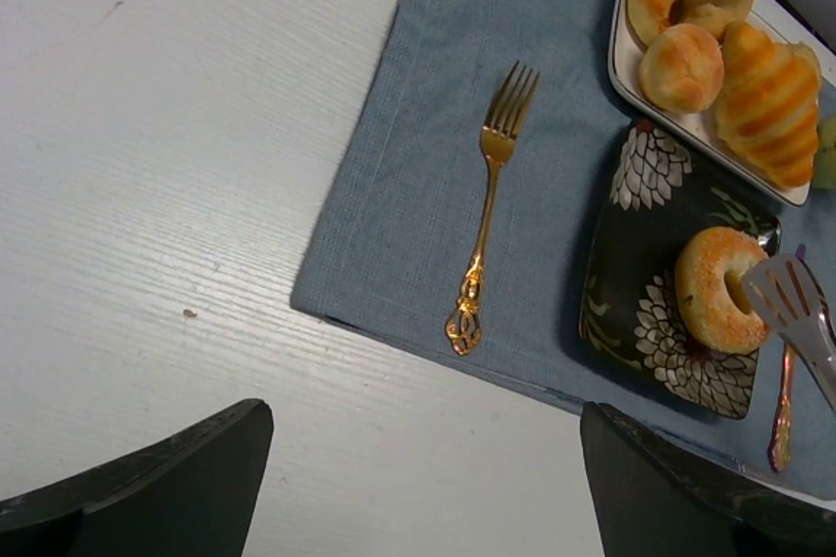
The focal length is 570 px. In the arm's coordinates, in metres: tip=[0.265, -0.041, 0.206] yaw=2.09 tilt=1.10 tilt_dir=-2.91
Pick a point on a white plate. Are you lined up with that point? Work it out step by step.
White plate: at (695, 127)
Where the gripper would land, going straight down: (266, 421)
Error right in the picture ≈ 0.337 m
Error up in the picture ≈ 0.251 m
Picture right, in the arm's axes = (cos(yaw), sin(yaw)) = (cos(2.09), sin(2.09)) = (-0.496, 0.868)
Picture up, in the arm's axes = (-sin(yaw), cos(yaw)) = (-0.868, -0.496)
Move = error right · picture right + error up · picture up = 0.337 · (-0.496, 0.868) + 0.251 · (-0.868, -0.496) = (-0.385, 0.168) m
New position = tip + move = (0.265, -0.041) + (-0.385, 0.168) = (-0.120, 0.127) m
Length of the move = √((-0.385)² + 0.168²) = 0.420 m
Lined up (within 0.02 m)? 0.420 ≥ 0.02, so no
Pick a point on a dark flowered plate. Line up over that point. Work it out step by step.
Dark flowered plate: at (669, 192)
Where the gripper would land, going straight down: (266, 421)
Error right in the picture ≈ 0.304 m
Error up in the picture ≈ 0.187 m
Picture right, in the arm's axes = (cos(yaw), sin(yaw)) = (cos(2.09), sin(2.09)) = (-0.496, 0.868)
Picture up, in the arm's axes = (-sin(yaw), cos(yaw)) = (-0.868, -0.496)
Move = error right · picture right + error up · picture up = 0.304 · (-0.496, 0.868) + 0.187 · (-0.868, -0.496) = (-0.313, 0.171) m
New position = tip + move = (0.265, -0.041) + (-0.313, 0.171) = (-0.048, 0.130) m
Length of the move = √((-0.313)² + 0.171²) = 0.357 m
Lined up to begin with (within 0.02 m)? 0.357 ≥ 0.02, so no
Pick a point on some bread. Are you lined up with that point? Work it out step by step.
Bread: at (682, 64)
Where the gripper would land, going straight down: (266, 421)
Error right in the picture ≈ 0.276 m
Error up in the picture ≈ 0.266 m
Picture right, in the arm's axes = (cos(yaw), sin(yaw)) = (cos(2.09), sin(2.09)) = (-0.496, 0.868)
Picture up, in the arm's axes = (-sin(yaw), cos(yaw)) = (-0.868, -0.496)
Move = error right · picture right + error up · picture up = 0.276 · (-0.496, 0.868) + 0.266 · (-0.868, -0.496) = (-0.368, 0.108) m
New position = tip + move = (0.265, -0.041) + (-0.368, 0.108) = (-0.103, 0.067) m
Length of the move = √((-0.368)² + 0.108²) = 0.384 m
Lined up (within 0.02 m)? 0.384 ≥ 0.02, so no
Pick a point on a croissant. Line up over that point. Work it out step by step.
Croissant: at (766, 103)
Where the gripper would land, going straight down: (266, 421)
Error right in the picture ≈ 0.355 m
Error up in the picture ≈ 0.251 m
Picture right, in the arm's axes = (cos(yaw), sin(yaw)) = (cos(2.09), sin(2.09)) = (-0.496, 0.868)
Picture up, in the arm's axes = (-sin(yaw), cos(yaw)) = (-0.868, -0.496)
Move = error right · picture right + error up · picture up = 0.355 · (-0.496, 0.868) + 0.251 · (-0.868, -0.496) = (-0.394, 0.184) m
New position = tip + move = (0.265, -0.041) + (-0.394, 0.184) = (-0.129, 0.143) m
Length of the move = √((-0.394)² + 0.184²) = 0.435 m
Lined up to begin with (within 0.02 m)? 0.435 ≥ 0.02, so no
